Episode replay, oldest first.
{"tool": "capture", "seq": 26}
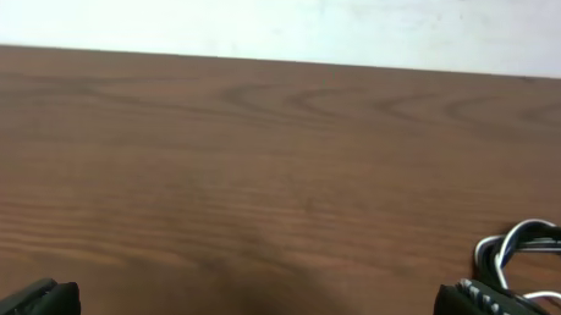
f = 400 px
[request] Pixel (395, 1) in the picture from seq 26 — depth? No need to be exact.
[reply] 535 mm
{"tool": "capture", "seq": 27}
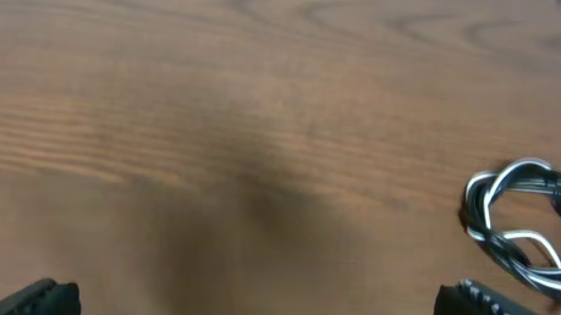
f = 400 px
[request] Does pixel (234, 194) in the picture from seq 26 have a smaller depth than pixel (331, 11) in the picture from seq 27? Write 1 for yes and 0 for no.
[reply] 1
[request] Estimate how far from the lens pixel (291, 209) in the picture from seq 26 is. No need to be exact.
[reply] 380 mm
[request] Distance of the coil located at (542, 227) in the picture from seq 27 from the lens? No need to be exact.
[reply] 365 mm
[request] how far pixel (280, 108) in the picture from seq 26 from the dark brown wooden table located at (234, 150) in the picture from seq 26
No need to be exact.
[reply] 100 mm
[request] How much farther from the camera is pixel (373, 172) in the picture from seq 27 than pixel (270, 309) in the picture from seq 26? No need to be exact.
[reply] 68 mm
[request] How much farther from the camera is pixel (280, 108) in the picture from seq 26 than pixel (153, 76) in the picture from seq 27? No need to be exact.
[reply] 102 mm
